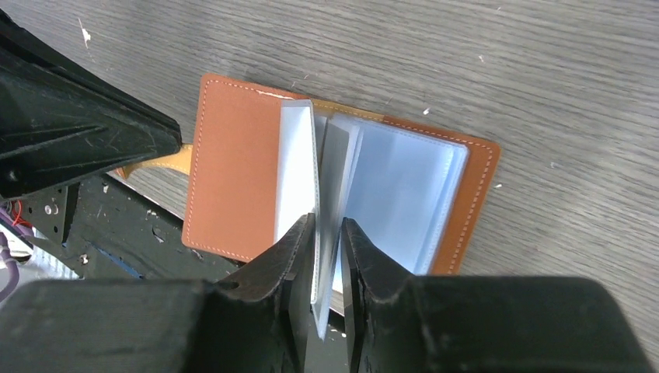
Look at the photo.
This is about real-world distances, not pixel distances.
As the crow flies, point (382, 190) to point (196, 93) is 5.6 inches.
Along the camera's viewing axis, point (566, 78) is 5.5 inches out.
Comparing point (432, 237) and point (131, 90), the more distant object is point (131, 90).
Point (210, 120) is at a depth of 7.1 inches.
